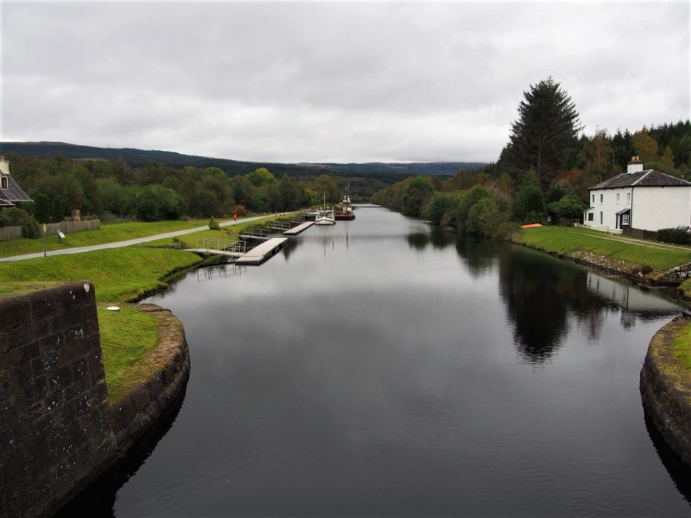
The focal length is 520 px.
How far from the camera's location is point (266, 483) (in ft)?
31.9

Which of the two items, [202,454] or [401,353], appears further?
[401,353]

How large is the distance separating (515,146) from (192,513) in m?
71.4

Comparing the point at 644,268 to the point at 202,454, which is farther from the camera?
the point at 644,268

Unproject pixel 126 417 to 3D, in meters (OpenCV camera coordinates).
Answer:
(-4.55, 3.30, 10.74)

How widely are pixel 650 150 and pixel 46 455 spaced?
239ft

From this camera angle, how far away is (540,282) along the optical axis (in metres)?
29.6

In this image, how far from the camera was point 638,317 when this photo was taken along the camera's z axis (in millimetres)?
21141

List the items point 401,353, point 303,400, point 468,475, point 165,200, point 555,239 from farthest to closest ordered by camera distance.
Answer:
point 165,200 → point 555,239 → point 401,353 → point 303,400 → point 468,475

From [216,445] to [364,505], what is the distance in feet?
12.0

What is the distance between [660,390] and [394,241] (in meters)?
41.6

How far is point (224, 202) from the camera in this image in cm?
7219

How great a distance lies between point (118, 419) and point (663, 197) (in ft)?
137

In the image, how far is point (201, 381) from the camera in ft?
47.3

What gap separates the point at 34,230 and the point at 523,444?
28.9 metres

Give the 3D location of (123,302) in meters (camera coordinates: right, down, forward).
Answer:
(-9.37, 1.84, 21.83)

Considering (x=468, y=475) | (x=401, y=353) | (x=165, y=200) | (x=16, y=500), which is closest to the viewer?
(x=16, y=500)

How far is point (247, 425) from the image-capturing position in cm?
1188

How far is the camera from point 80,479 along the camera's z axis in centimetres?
924

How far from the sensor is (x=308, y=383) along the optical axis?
14.2 m

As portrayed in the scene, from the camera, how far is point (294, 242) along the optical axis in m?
55.2

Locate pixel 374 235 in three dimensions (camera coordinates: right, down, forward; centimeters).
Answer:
(346, -289, 6241)

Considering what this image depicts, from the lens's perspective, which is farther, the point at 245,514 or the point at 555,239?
the point at 555,239
